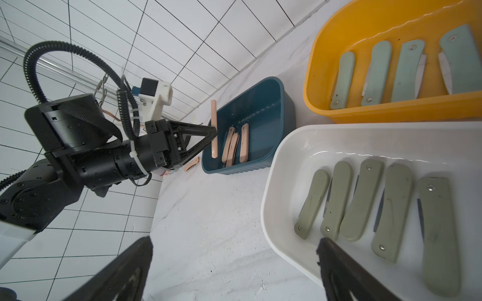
What's the sideways correction so the jaws line up with the yellow box @ (367,22)? Reply in plain English.

Roughly 19.4 centimetres to the right.

Would the yellow box @ (367,22) remain out ahead of the end effector after it moves 59 centimetres forward? Write 1 for yes and 0 for no.

0

